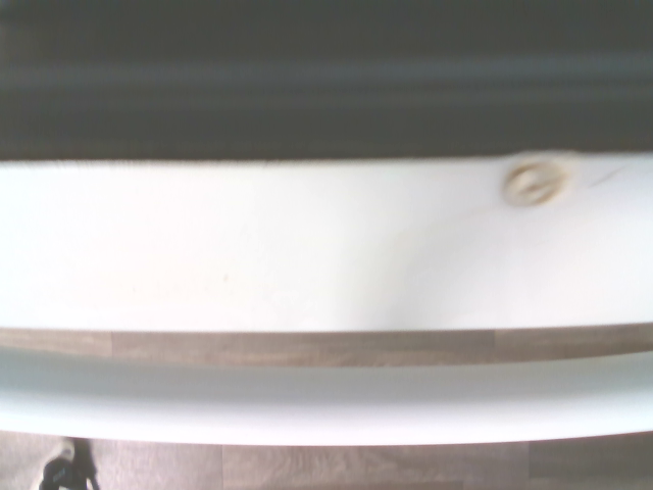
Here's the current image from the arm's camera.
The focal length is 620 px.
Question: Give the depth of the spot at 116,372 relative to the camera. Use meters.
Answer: 0.200 m

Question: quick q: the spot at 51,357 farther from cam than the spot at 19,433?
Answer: No

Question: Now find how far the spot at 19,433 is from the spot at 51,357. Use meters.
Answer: 0.787 m

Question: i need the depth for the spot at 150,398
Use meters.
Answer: 0.191 m

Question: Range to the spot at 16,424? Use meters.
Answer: 0.192 m

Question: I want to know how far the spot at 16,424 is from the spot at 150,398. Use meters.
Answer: 0.042 m

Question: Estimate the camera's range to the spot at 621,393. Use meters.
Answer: 0.196 m

